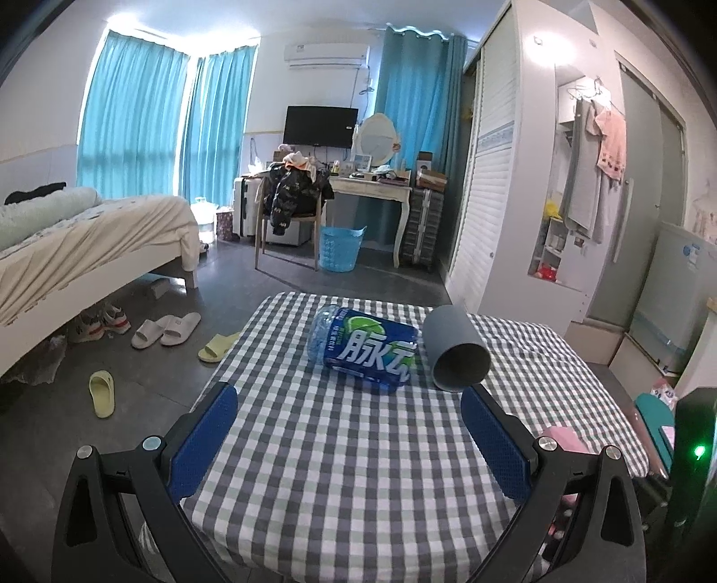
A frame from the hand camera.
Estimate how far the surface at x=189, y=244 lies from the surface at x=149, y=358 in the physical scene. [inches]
Around 28.1 in.
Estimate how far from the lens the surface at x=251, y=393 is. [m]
Around 0.257 m.
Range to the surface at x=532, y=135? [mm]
Around 840 mm.
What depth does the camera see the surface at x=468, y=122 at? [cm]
Around 197.0 cm.
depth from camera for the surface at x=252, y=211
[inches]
Around 94.9 in.
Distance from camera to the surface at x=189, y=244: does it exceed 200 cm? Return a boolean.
False
